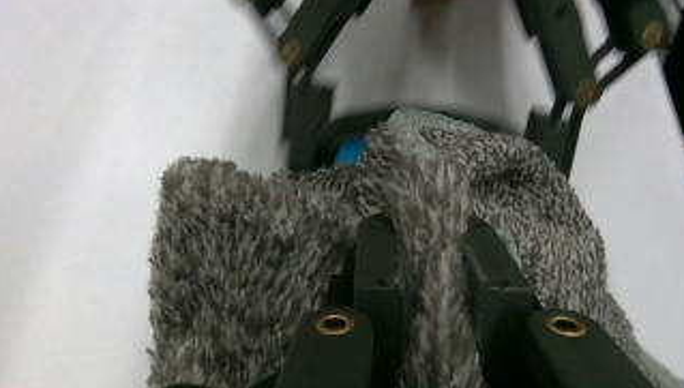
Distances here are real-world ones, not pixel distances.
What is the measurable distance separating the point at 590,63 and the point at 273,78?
125 millimetres

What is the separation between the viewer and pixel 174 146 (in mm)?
188

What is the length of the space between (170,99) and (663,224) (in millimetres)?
198

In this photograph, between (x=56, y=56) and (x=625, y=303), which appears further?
(x=56, y=56)

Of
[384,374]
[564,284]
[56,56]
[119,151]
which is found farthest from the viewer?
[56,56]

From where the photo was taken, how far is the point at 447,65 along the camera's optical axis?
0.20 metres

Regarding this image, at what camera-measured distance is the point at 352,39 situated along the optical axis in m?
0.21

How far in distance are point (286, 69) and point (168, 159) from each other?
2.65 inches

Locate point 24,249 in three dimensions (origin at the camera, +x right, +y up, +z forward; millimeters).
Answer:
(-111, -20, 169)

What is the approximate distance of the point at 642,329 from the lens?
140 millimetres

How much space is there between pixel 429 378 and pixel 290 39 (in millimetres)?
110

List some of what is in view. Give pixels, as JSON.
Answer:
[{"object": "cloth", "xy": [247, 260]}]

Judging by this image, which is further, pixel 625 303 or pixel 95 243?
pixel 95 243

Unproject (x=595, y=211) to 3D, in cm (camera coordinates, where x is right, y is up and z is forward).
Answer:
(9.3, -0.6, 16.3)

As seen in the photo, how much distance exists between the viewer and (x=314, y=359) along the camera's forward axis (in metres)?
0.06

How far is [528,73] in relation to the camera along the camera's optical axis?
0.648 ft

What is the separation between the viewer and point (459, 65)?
0.660 ft

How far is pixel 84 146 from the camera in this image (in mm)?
190
